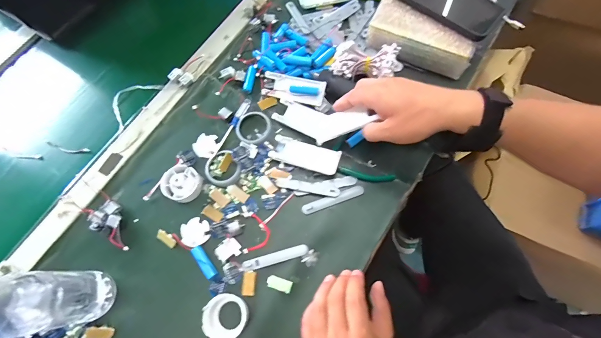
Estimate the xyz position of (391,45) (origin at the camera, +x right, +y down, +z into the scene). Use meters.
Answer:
(0.149, -0.202, 0.477)

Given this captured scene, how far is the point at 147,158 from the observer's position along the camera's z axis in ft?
1.580

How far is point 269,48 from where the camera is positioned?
50.8 cm

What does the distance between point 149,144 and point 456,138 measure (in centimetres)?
46.2

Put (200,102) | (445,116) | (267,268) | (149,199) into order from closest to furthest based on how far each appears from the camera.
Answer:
(445,116)
(267,268)
(149,199)
(200,102)

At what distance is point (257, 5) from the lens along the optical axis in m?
0.550

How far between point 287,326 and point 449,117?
0.332 m

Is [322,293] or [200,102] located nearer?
[322,293]

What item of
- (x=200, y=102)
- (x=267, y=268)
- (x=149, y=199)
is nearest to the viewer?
(x=267, y=268)

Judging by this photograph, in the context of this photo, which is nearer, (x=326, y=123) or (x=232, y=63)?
(x=326, y=123)

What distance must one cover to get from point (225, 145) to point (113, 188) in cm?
18.7

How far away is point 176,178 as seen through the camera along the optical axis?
437mm

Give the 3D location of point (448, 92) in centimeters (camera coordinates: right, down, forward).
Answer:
(17.4, -9.0, 34.2)

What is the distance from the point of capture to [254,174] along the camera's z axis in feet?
1.494

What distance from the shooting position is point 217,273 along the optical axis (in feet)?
1.328

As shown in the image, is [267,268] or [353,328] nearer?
[353,328]

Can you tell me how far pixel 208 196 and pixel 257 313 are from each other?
0.183 meters

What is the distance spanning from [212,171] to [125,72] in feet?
0.950

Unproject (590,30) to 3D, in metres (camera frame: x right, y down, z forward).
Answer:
(0.859, -0.409, 0.862)

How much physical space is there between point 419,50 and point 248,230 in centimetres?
39.5

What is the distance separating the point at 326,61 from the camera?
19.76 inches

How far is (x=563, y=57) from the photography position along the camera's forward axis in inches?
39.60

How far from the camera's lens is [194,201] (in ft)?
1.487
